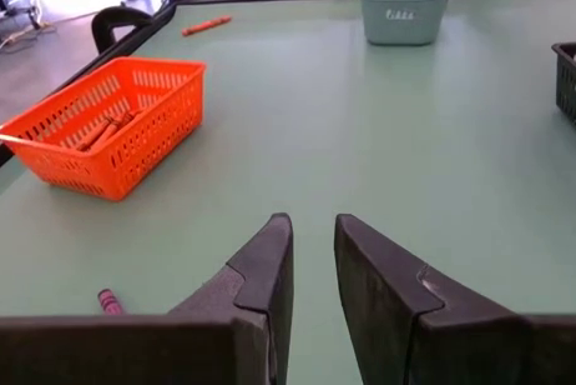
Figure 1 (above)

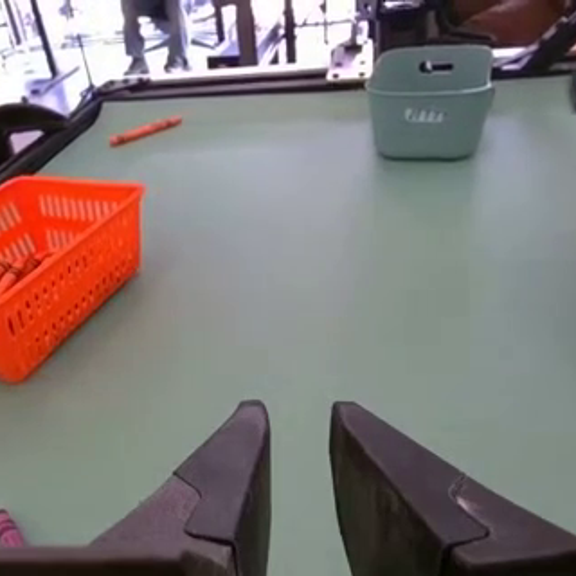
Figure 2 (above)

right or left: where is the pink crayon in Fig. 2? left
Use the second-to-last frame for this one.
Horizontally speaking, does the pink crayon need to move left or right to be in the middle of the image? right
